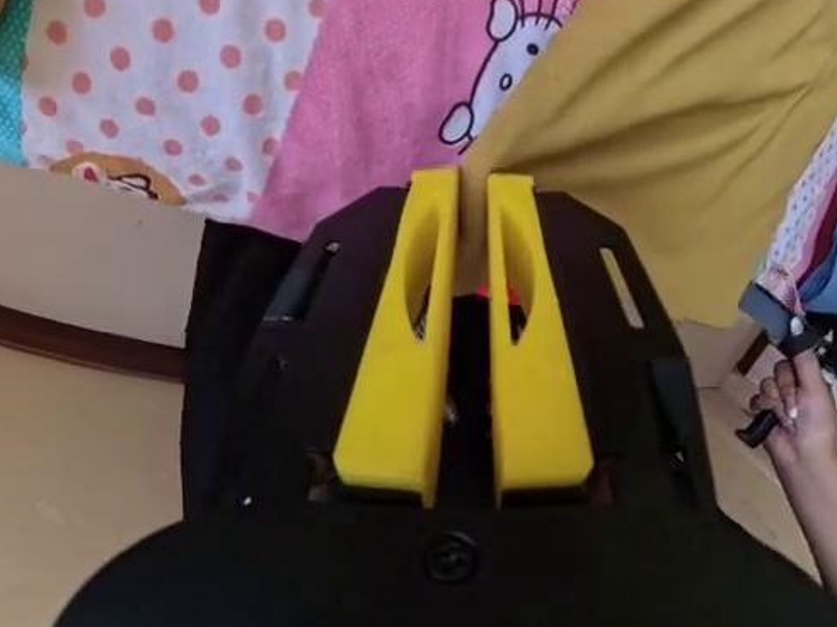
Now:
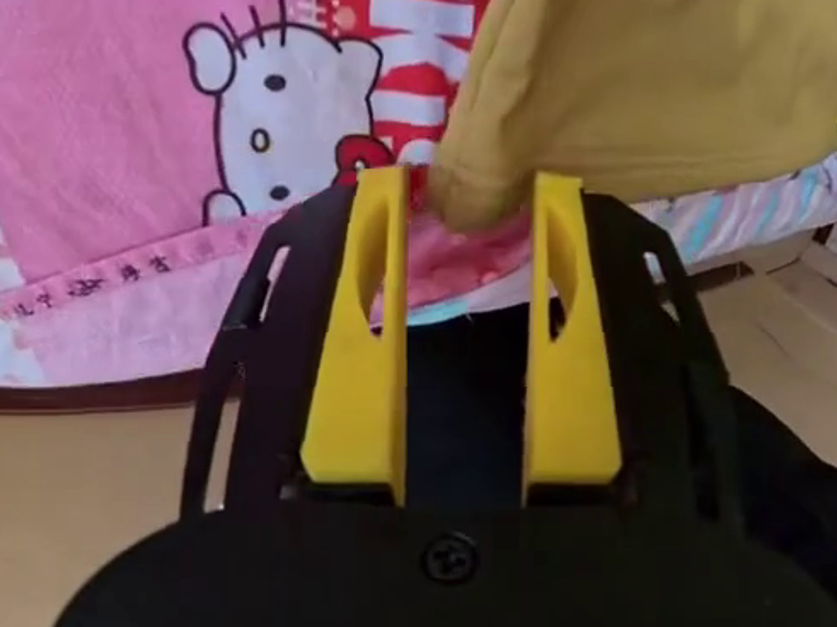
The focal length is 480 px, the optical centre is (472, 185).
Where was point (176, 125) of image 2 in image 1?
[463, 48]
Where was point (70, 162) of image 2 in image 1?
[389, 39]
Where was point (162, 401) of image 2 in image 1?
[106, 358]
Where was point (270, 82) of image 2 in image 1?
[530, 47]
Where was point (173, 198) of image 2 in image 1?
[439, 94]
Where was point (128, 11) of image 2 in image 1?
out of view
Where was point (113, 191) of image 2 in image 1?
[404, 73]
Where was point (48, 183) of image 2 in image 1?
[364, 45]
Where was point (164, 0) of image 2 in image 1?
out of view
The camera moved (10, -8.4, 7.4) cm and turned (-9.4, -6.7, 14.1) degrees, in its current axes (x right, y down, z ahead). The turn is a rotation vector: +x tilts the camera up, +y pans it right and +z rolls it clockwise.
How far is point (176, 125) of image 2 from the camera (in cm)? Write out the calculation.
In image 1: (463, 48)
Lens distortion: too large to triangulate
Estimated depth ≈ 14.2 cm
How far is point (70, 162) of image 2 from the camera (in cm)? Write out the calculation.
In image 1: (389, 39)
Lens distortion: too large to triangulate
Estimated depth ≈ 12.7 cm
